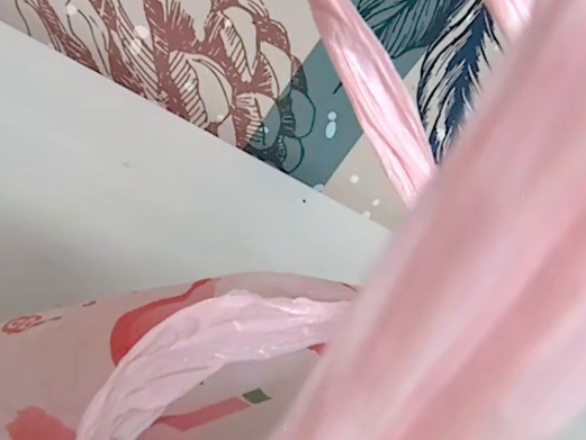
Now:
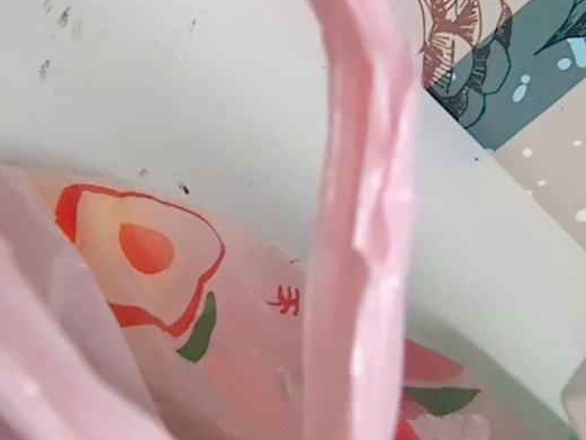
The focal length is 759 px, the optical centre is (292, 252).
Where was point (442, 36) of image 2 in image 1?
[244, 97]
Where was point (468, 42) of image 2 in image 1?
[269, 96]
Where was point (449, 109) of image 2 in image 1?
[269, 160]
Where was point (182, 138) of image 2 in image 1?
out of view
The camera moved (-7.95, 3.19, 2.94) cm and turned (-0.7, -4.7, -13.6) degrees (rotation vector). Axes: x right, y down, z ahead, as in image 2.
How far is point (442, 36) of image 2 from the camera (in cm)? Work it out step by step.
Same point in image 1: (244, 97)
Lens distortion: small, but non-square pixels can throw off triangulation
Depth ≈ 61.9 cm
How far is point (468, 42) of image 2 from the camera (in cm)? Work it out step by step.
Same point in image 1: (269, 96)
Lens distortion: small, but non-square pixels can throw off triangulation
Depth ≈ 62.1 cm
